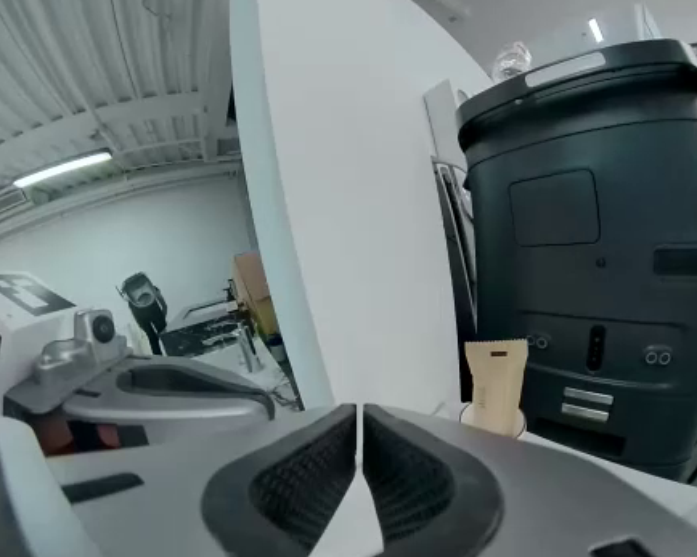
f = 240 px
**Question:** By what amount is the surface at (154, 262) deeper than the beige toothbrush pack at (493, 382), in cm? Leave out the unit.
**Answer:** 254.6

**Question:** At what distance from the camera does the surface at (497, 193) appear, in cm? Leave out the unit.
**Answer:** 41.5

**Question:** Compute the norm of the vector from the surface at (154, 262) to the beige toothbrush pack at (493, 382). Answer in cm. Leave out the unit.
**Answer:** 368.8

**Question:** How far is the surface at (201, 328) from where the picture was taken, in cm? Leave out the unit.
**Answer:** 116.6

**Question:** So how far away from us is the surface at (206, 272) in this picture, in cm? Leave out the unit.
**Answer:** 299.1

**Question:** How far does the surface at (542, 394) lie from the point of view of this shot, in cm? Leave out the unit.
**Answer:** 39.5

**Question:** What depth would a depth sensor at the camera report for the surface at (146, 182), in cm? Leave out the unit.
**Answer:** 257.4

